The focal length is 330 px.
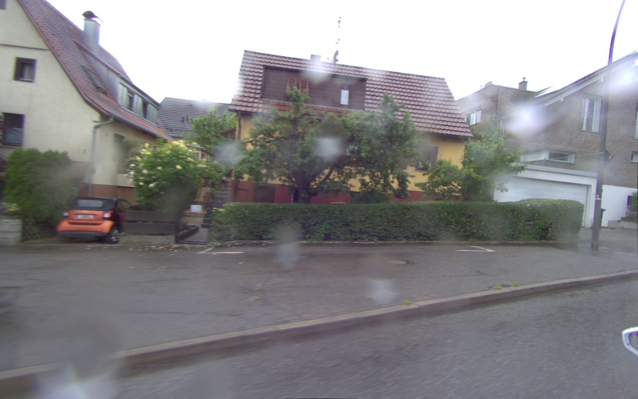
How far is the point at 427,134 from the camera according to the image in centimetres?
1442

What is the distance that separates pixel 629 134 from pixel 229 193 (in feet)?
84.9

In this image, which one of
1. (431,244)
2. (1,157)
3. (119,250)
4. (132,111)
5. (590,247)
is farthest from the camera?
(132,111)

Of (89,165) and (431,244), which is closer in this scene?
(431,244)

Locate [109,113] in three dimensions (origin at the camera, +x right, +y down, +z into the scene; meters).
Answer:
(-8.38, -3.37, 12.91)

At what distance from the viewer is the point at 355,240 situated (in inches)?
414

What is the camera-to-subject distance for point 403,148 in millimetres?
8648

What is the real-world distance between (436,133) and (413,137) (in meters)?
6.39

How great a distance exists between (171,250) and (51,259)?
7.74ft

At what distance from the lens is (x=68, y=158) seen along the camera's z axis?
11.5 meters

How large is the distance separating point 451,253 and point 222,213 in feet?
22.1

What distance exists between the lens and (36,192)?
10.4 metres

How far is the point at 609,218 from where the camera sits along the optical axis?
2111cm

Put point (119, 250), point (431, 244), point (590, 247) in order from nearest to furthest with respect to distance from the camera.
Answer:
1. point (119, 250)
2. point (431, 244)
3. point (590, 247)

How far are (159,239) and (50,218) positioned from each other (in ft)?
14.3

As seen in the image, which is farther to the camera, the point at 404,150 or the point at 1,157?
the point at 1,157

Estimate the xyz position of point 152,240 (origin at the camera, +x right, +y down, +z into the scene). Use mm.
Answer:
(-5192, 1132, 10032)

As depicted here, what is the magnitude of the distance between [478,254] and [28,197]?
43.7ft

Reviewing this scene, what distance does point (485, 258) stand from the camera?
768 centimetres

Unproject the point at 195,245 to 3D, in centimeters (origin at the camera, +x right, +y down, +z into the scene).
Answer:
(-376, 125, 979)

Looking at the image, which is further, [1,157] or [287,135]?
[1,157]

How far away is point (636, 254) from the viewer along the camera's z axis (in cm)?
917

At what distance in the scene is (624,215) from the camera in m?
20.6
